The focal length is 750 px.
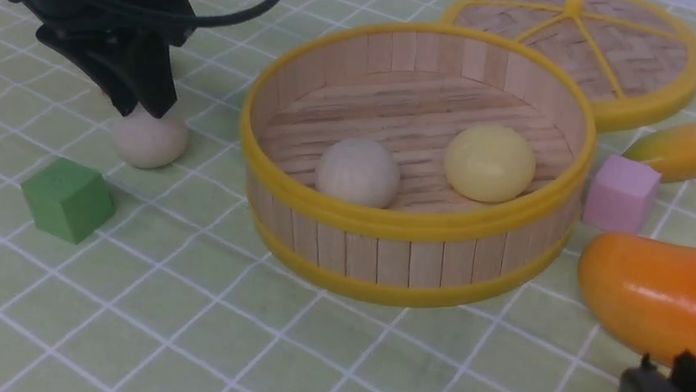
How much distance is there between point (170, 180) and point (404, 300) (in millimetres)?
196

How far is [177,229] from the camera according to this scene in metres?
0.487

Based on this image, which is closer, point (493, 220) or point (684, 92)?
point (493, 220)

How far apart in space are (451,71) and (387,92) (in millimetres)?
52

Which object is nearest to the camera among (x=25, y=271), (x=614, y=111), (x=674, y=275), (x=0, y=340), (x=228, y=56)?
(x=674, y=275)

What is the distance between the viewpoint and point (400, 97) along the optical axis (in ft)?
1.814

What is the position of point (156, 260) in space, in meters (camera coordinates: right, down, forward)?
(-0.118, 0.040, 0.465)

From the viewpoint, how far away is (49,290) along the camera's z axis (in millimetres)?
447

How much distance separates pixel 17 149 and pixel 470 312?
350mm

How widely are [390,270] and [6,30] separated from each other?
47.1cm

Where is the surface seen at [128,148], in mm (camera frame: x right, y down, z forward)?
(-150, -32, 520)

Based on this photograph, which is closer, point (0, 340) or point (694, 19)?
point (0, 340)

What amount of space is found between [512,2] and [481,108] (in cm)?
15.9

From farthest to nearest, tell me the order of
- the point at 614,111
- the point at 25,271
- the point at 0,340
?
the point at 614,111 → the point at 25,271 → the point at 0,340

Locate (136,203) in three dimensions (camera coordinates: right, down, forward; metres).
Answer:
(-0.142, 0.005, 0.507)

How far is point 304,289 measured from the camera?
444 millimetres

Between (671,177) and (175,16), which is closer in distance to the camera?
(175,16)

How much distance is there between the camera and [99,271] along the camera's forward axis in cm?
45.9

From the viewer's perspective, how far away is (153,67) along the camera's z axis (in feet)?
1.531

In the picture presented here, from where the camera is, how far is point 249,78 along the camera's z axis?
2.047 feet

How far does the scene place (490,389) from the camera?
0.386 meters

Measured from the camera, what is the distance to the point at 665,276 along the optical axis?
14.98 inches

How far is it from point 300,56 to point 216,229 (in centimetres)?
13.2
